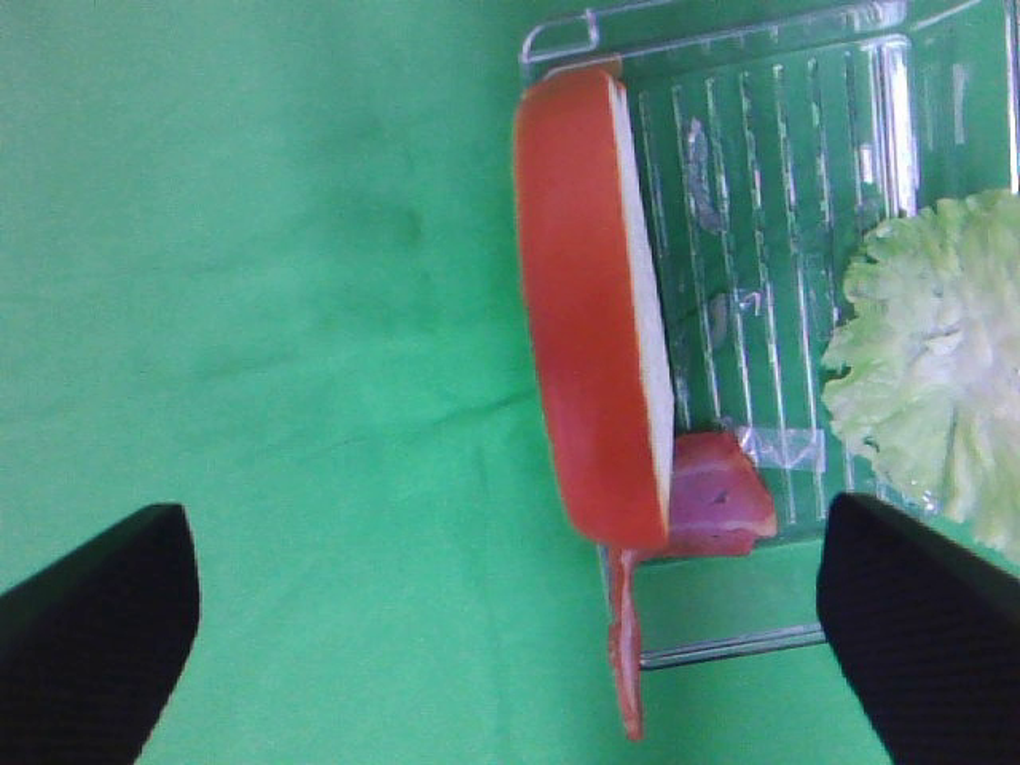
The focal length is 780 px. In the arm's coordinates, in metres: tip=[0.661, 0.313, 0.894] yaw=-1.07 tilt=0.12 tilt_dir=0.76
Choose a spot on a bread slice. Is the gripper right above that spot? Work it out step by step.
Bread slice: pixel (585, 254)
Where the gripper would land: (512, 322)
Offset right in the picture ≈ 0.013 m
Offset up in the picture ≈ 0.042 m
Picture right, in the arm's axes = (cos(yaw), sin(yaw)) = (cos(-1.07), sin(-1.07)) = (0.480, -0.877)
Picture up, in the arm's axes = (-sin(yaw), cos(yaw)) = (0.877, 0.480)
Move = offset right × picture right + offset up × picture up = 0.013 × (0.480, -0.877) + 0.042 × (0.877, 0.480) = (0.043, 0.009) m
New position = tip + move = (0.661, 0.313) + (0.043, 0.009) = (0.704, 0.322) m
Distance to move = √(0.043² + 0.009²) = 0.044 m
Lined up (within 0.02 m)? 0.044 ≥ 0.02, so no
